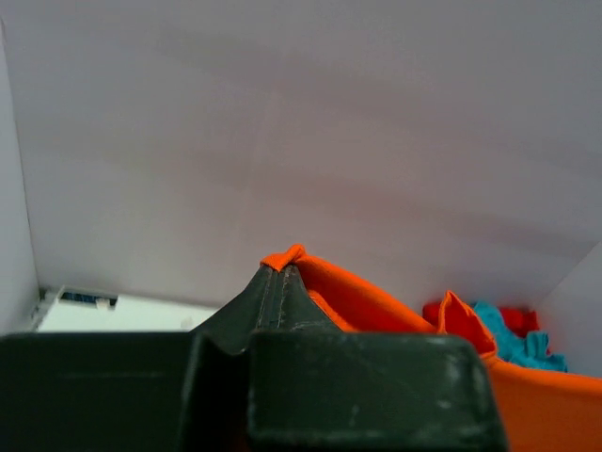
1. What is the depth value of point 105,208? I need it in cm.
Estimated at 68.4 cm.
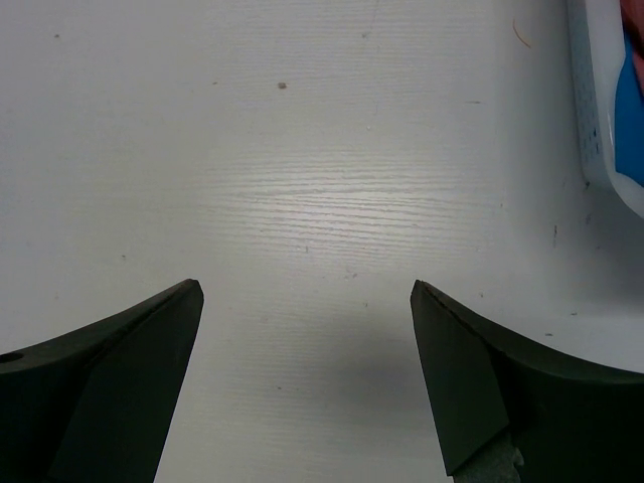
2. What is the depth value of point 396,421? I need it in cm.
Estimated at 28.3 cm.
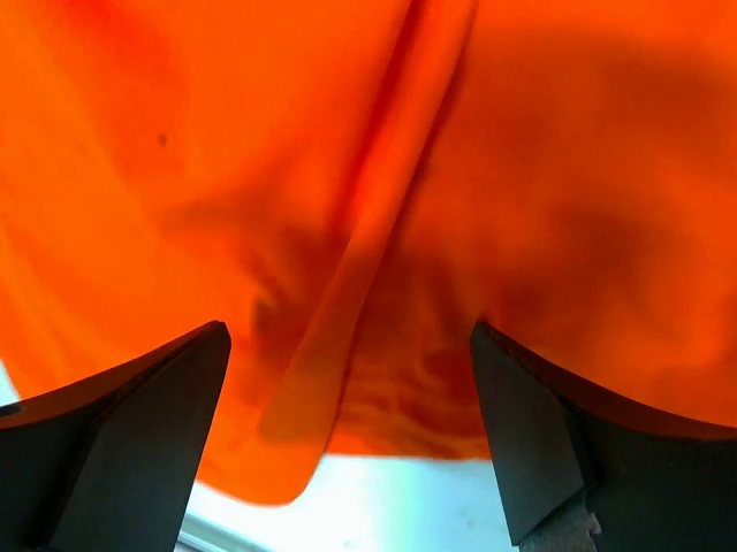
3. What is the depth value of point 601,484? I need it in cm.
Estimated at 6.9 cm.
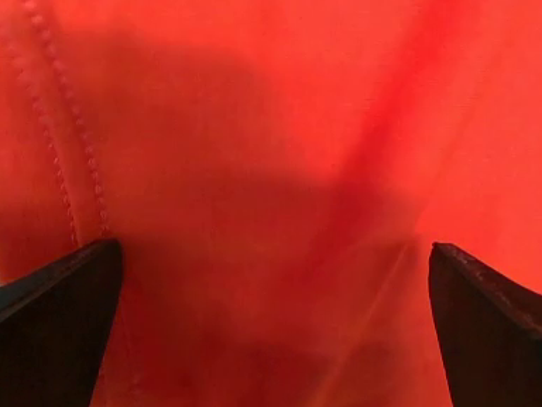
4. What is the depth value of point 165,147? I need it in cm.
Estimated at 14.3 cm.
